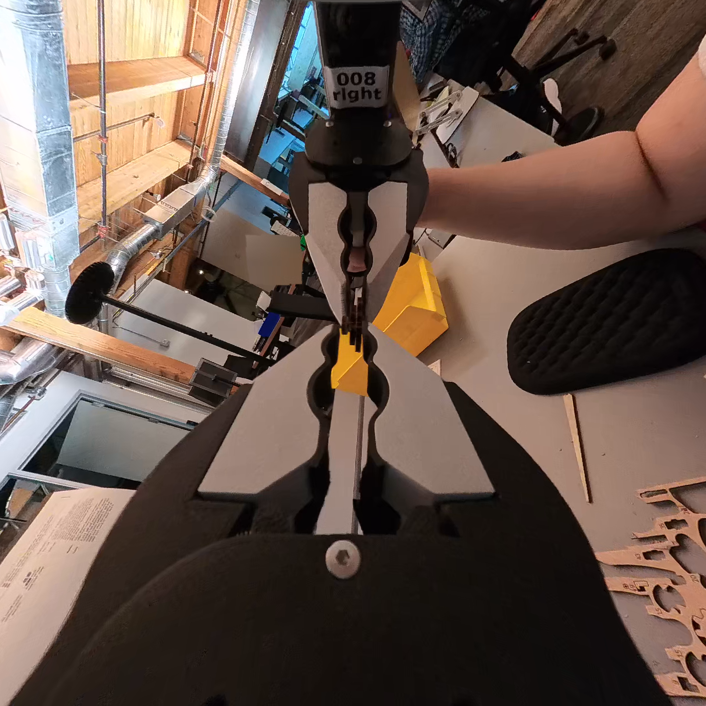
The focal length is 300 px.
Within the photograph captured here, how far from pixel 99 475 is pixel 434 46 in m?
5.323

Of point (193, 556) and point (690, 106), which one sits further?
point (690, 106)

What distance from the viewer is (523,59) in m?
2.271

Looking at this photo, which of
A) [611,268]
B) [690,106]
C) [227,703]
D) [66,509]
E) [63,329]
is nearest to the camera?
[227,703]

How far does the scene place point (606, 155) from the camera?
25.7cm

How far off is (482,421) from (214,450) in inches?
2.77

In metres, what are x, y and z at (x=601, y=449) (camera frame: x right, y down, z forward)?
(0.227, 0.089, 0.271)

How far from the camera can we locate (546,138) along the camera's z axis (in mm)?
569

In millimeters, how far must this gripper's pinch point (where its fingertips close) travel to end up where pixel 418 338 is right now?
427

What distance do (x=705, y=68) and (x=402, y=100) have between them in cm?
104.7

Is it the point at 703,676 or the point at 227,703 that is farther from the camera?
the point at 703,676

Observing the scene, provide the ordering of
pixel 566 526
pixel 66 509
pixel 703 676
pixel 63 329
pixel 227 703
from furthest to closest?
pixel 63 329, pixel 66 509, pixel 703 676, pixel 566 526, pixel 227 703

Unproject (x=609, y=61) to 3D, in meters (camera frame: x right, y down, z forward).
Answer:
(1.308, -1.490, 1.512)

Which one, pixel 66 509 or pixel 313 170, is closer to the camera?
pixel 313 170

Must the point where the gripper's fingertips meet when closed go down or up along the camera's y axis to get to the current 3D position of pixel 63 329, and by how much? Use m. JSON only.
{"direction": "up", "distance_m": 0.192}

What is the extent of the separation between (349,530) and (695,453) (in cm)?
50.2

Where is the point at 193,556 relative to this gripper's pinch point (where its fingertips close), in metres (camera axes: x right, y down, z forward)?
(-0.027, 0.049, -0.102)

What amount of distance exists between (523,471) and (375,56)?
0.223m

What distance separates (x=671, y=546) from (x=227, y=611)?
30.8 cm

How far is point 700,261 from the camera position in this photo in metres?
0.255

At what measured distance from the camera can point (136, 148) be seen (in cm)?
435.9

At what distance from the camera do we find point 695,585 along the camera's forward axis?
193 millimetres

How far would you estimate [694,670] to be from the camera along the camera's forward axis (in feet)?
0.600

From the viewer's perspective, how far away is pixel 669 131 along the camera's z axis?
0.227 meters

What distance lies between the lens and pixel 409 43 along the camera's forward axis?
138.6 cm

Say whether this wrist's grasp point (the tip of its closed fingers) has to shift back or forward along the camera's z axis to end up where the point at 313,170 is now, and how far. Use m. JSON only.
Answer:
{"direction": "forward", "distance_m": 0.044}

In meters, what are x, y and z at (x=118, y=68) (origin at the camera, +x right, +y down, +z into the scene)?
(-2.584, -3.132, 3.266)
